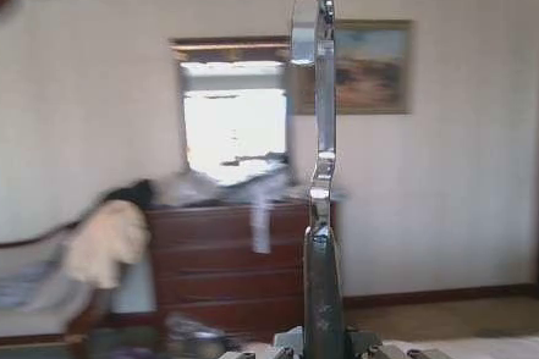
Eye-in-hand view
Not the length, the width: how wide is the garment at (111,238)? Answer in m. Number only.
0.33
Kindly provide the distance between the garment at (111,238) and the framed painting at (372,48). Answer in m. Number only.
2.08
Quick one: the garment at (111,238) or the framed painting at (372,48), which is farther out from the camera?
framed painting
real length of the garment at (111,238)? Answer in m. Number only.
0.49
